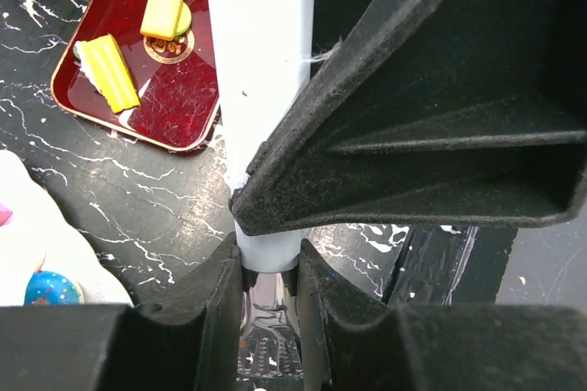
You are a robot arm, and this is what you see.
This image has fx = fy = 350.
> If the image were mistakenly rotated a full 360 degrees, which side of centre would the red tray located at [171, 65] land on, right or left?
left
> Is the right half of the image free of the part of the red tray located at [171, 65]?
yes
